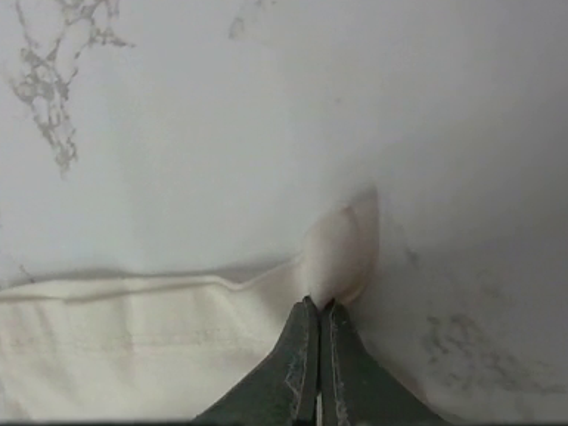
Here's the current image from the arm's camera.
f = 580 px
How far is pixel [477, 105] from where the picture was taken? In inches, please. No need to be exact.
It's roughly 5in from the lens.

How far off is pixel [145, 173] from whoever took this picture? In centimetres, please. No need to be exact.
Roughly 19cm from the viewpoint.

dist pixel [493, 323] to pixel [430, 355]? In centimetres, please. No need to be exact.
Roughly 2cm.

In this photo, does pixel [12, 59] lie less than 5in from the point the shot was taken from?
no

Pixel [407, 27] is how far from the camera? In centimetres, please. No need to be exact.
Its depth is about 14cm.

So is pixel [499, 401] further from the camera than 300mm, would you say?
no

